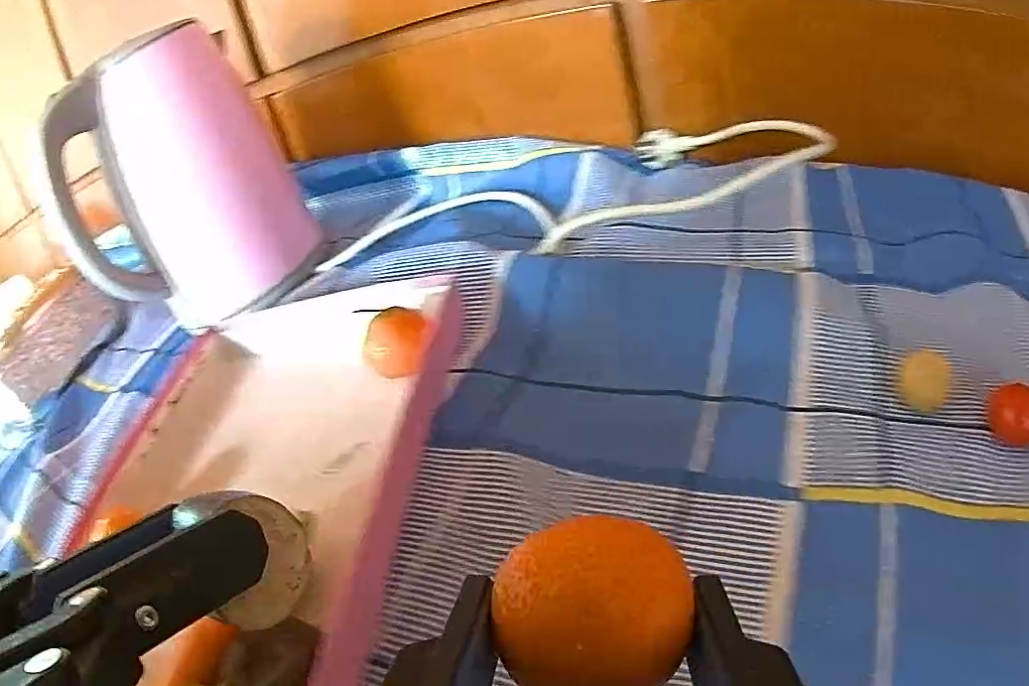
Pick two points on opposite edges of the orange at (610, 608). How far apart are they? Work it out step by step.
Real size ≈ 3.6 cm
Edges: (492, 620), (692, 601)
Apparent size = sqrt((692 - 492)^2 + (620 - 601)^2) = 201 px
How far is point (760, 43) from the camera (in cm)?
37.7
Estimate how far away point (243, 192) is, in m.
0.37
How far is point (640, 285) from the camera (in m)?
0.32
